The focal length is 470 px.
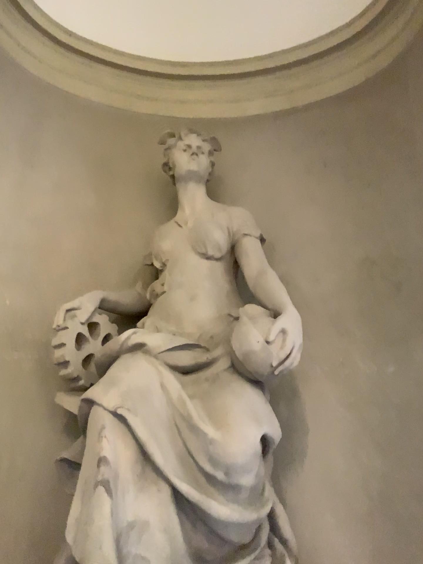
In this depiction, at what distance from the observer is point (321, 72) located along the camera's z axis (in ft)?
13.0

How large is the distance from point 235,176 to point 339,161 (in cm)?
86

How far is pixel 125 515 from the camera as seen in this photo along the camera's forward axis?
1.93 meters

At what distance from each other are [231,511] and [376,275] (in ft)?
6.04

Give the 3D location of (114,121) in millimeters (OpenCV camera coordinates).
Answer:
(-848, -1382, 4070)

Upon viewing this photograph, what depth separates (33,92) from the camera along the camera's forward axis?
3742 mm

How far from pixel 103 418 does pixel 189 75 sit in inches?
132

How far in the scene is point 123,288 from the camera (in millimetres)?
3551

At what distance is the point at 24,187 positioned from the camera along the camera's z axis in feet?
11.5

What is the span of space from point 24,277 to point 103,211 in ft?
2.72

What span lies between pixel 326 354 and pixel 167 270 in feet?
4.06

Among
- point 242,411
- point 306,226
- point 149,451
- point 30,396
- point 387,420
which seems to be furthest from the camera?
point 306,226

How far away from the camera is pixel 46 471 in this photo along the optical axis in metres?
3.03

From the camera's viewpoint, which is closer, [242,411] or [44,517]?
[242,411]

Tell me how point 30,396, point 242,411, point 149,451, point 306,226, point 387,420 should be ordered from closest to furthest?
point 149,451, point 242,411, point 387,420, point 30,396, point 306,226

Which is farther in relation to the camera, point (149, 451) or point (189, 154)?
point (189, 154)

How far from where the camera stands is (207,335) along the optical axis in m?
2.67

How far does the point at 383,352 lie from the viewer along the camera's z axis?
302 cm

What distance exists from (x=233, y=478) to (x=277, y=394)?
1227 mm

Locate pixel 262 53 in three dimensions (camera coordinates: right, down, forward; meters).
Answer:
(0.46, -2.10, 4.32)

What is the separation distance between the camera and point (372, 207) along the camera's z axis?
11.0 ft

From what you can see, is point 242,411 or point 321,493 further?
point 321,493

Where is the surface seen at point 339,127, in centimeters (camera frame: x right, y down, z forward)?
(102, -122, 376)
